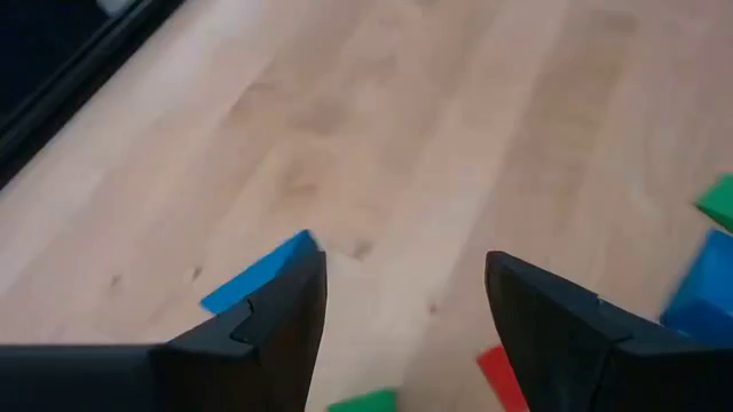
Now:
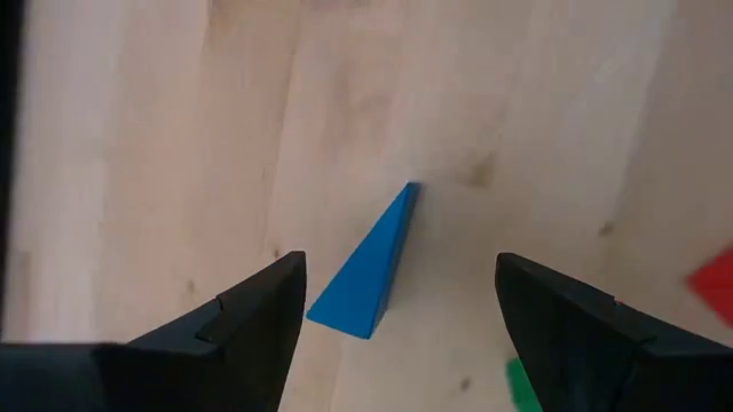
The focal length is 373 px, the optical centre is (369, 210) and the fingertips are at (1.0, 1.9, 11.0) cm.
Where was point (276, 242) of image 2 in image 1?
[201, 263]
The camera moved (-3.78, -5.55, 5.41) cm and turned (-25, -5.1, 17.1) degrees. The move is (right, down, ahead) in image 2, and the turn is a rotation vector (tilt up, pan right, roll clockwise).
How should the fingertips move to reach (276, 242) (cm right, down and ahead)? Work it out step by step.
Match in image 1: (201, 263)
Lens distortion: small
With the camera's turn undone = (201, 263) rotated by (25, 5.1, -17.1) degrees = (237, 142)
Disparity in y = 142 - 242 = -100 px
Pixels from centre = 142 - 210 = -68 px
Depth = (focal length × move down - pixels from centre × move ahead) / disparity = (373 × (-5.55) - (-68) × 5.41) / (-100) = (-2070.15 - (-367.88)) / (-100) = -1702.27 / (-100) = 17.0 cm
Right of the camera = (x - centre x) × depth / focal length = (276 - 369) × 17.0 / 373 = -4.2 cm
Down from the camera = (y - centre y) × depth / focal length = (242 - 210) × 17.0 / 373 = 1.5 cm
Offset = (right, down, depth) - fingertips = (-4.2, 1.5, 17.0) - (1.0, 1.9, 11.0) = (-5.2, -0.4, 6.0) cm
Would the fingertips close on that exact spot? no
